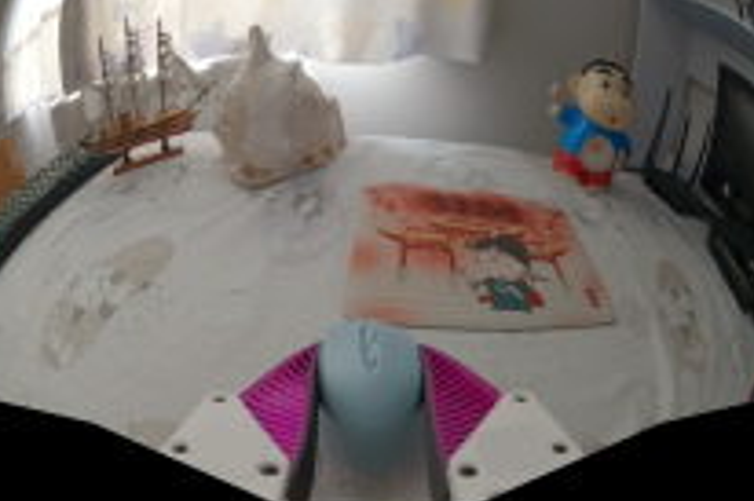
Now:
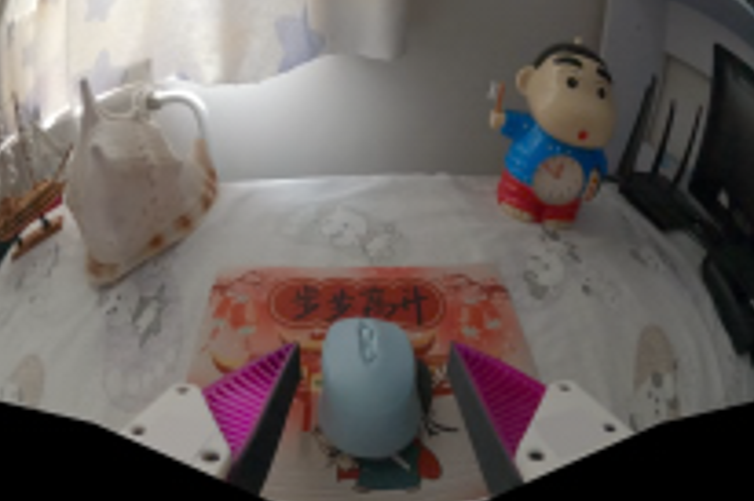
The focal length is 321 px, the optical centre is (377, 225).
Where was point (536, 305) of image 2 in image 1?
[585, 228]
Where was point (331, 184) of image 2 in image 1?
[436, 145]
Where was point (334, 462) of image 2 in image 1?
[475, 290]
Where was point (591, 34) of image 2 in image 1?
[625, 56]
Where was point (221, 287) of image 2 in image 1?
[372, 190]
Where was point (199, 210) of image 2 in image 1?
[338, 146]
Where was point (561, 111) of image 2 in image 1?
[599, 104]
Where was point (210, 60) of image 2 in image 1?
[332, 43]
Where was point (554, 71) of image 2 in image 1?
[594, 77]
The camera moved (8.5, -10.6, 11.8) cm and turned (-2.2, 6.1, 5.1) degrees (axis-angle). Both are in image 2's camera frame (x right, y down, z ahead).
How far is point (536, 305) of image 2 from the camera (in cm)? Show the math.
Match in image 1: (585, 228)
Lens distortion: too large to triangulate
Estimated depth ≈ 26.0 cm
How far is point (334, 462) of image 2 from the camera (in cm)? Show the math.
Match in image 1: (475, 290)
Lens distortion: too large to triangulate
Estimated depth ≈ 15.4 cm
